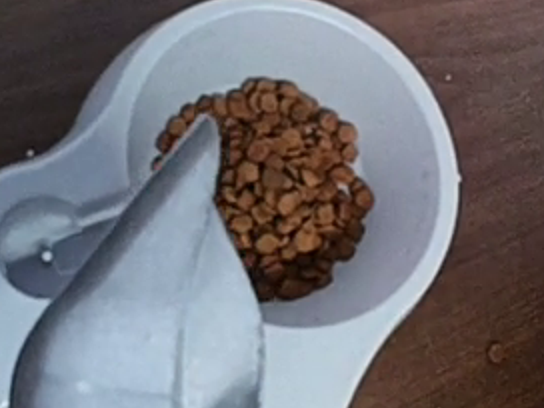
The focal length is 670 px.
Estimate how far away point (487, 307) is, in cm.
30.0
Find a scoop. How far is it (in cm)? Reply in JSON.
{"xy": [135, 397], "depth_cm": 9.2}
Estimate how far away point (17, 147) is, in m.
0.27
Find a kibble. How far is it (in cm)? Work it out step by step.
Location: (291, 197)
Opposite edges: (218, 95), (343, 259)
Apparent size = √((343 - 218)² + (259 - 95)²) = 206 px
Physical size ≈ 8.6 cm
Distance from the camera = focal length × physical size / apparent size = 670 × 8.6 / 206 = 28.0 cm
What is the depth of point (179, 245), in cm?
11.4
